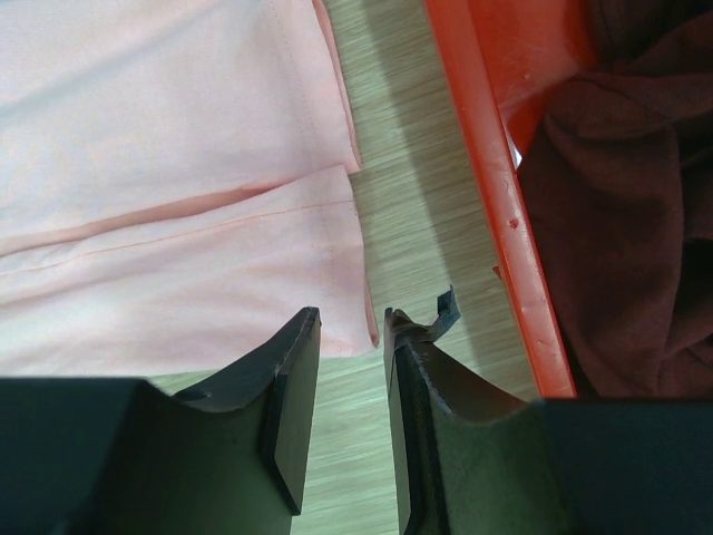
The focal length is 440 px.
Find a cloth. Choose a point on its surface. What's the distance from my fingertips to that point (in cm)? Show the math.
Where the fingertips would meet: pixel (350, 319), depth ≈ 14.9 cm
Cloth: pixel (174, 295), depth ≈ 25.8 cm
Ahead = object depth - fingertip depth = 25.8 - 14.9 = 10.9 cm
Right of the fingertips ≈ -10.6 cm
Down from the fingertips ≈ -0.1 cm
Distance = √(ahead² + right² + down²) = √(10.9² + (-10.6)² + (-0.1)²) = 15.2 cm
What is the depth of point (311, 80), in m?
0.23
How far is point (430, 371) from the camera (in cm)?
9.1
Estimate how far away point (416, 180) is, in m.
0.23
